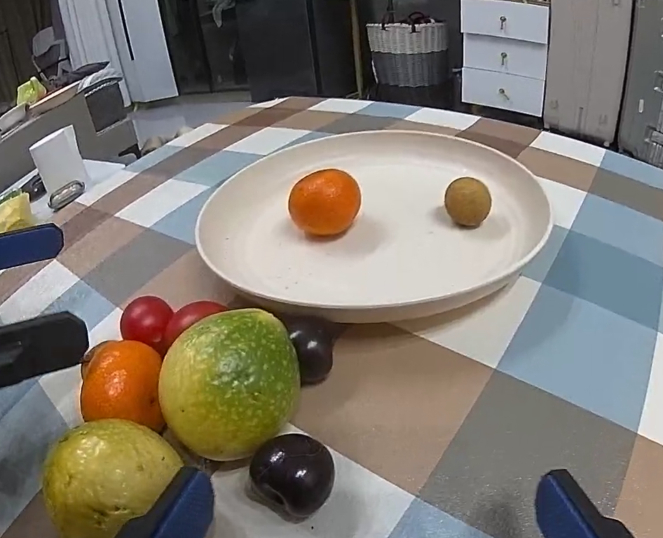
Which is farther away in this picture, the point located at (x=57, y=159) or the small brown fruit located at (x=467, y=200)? The point located at (x=57, y=159)
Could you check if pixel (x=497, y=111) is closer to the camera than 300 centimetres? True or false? True
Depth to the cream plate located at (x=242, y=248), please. 25.1 centimetres
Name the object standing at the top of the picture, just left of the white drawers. It is a pale woven basket.
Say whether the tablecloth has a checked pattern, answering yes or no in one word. Yes
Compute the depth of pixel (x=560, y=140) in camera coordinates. 35.7 centimetres
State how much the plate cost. The photo doesn't show what the plate cost, so I can't tell.
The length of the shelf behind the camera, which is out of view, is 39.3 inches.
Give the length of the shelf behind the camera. 39.3 inches
